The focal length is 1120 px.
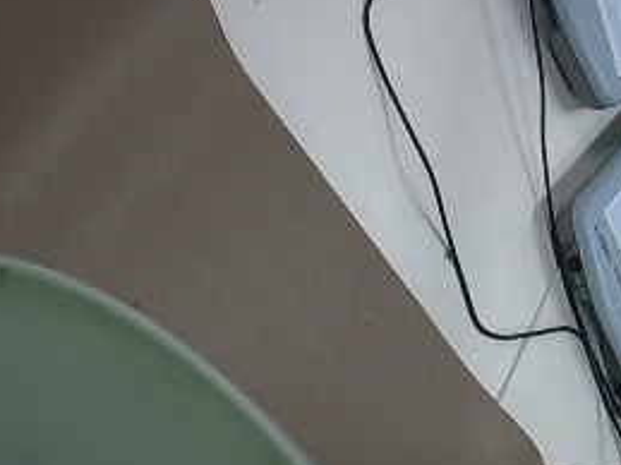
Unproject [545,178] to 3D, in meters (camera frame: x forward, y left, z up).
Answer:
(0.818, -0.173, 0.040)

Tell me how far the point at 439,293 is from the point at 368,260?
21.0 cm

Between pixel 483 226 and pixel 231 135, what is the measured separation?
32.5cm

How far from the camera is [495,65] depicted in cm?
80.2

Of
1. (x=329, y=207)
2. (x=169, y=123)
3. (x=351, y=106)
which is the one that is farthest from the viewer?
(x=351, y=106)

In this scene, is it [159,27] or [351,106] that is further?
[351,106]

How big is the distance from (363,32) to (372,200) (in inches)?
4.26

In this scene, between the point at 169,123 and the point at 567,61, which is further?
the point at 567,61

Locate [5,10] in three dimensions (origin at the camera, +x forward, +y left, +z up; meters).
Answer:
(0.404, 0.106, 0.077)

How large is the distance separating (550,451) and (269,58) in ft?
1.096

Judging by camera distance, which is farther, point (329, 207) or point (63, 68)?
point (329, 207)

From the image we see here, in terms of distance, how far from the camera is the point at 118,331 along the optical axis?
18.9 cm

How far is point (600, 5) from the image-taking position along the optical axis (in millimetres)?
859

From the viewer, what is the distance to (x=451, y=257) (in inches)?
28.41

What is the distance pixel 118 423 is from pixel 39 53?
0.799ft

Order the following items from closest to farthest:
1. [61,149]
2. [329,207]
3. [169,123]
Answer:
1. [61,149]
2. [169,123]
3. [329,207]

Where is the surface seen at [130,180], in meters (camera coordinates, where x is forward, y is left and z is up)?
(0.424, 0.067, 0.019)

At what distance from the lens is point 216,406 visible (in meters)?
0.185

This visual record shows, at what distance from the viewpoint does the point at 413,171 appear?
712mm

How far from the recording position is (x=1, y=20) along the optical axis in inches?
15.79

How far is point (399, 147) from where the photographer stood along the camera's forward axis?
0.707m

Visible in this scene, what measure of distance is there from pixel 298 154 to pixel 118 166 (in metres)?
0.095

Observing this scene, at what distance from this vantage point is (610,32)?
861mm
